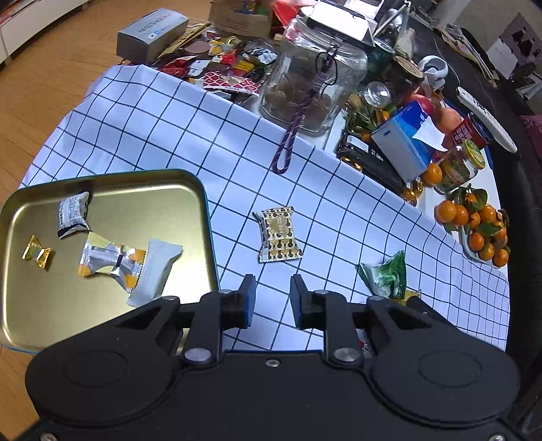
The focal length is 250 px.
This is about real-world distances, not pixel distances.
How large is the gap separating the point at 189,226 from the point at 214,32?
0.446 m

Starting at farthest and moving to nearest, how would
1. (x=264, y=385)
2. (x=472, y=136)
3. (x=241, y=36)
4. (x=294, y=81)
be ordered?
1. (x=241, y=36)
2. (x=472, y=136)
3. (x=294, y=81)
4. (x=264, y=385)

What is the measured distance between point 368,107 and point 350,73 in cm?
14.9

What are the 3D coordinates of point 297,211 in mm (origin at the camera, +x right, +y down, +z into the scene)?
(32, -13, 338)

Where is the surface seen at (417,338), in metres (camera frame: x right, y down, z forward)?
(0.043, 0.035, 0.060)

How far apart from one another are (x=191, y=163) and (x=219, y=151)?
3.9cm

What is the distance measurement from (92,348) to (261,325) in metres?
0.237

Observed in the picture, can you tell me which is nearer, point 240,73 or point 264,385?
point 264,385

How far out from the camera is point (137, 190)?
0.943 ft

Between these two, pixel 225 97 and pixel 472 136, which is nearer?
pixel 225 97

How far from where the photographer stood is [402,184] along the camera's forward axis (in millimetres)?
385

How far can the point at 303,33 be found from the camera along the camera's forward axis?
25.0 centimetres

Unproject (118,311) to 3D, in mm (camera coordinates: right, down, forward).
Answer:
(-172, 100, 229)

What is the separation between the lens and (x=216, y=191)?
31.8cm

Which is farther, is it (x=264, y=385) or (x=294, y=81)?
(x=294, y=81)

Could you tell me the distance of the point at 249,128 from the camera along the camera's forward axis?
317 mm

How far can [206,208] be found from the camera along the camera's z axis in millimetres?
279

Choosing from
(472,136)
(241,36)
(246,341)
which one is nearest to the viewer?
(246,341)

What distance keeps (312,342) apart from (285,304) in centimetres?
5.8

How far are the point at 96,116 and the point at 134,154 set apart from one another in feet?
0.312

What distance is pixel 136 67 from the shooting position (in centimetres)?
28.2

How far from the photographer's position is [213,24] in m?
0.426

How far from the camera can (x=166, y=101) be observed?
29.4 centimetres
